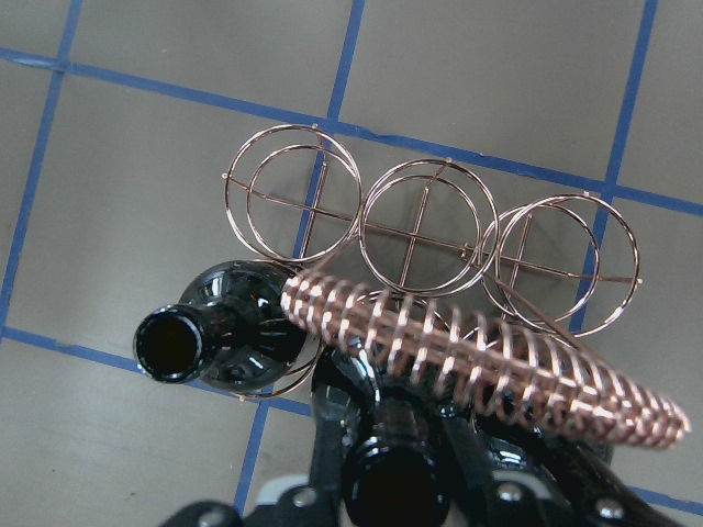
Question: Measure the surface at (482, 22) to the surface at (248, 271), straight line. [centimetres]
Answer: 29.9 centimetres

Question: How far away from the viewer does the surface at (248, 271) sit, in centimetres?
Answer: 27.2 centimetres

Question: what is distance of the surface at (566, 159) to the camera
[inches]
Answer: 16.4 inches

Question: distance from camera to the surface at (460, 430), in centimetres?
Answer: 14.6 centimetres

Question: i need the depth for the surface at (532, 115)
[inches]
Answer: 16.5 inches

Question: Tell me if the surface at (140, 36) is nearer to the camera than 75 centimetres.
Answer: yep

